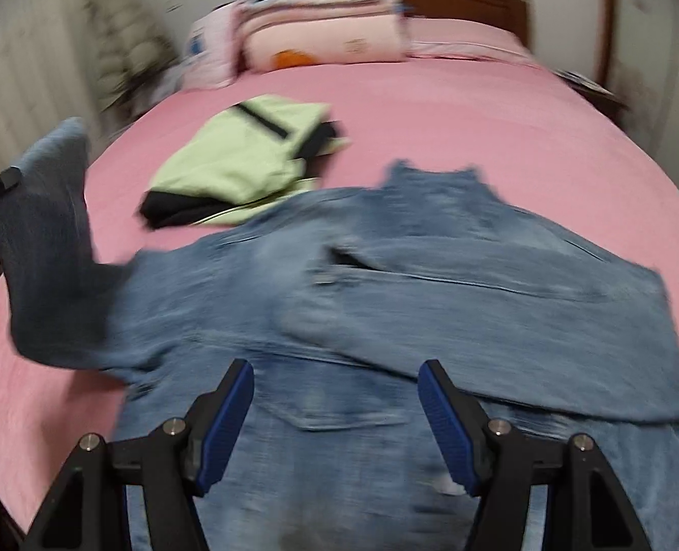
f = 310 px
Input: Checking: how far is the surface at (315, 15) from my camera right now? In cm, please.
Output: around 88.1 cm
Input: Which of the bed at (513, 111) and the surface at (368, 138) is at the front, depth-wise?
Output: the surface at (368, 138)
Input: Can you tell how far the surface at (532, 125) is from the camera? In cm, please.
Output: around 55.5 cm
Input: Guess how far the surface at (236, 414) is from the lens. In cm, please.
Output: around 9.1 cm
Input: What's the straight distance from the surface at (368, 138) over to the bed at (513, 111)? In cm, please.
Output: around 42.4 cm
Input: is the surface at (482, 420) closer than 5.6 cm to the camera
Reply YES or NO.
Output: NO
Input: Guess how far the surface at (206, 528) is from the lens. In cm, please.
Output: around 15.3 cm
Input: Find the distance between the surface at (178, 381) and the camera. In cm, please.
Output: around 23.8 cm
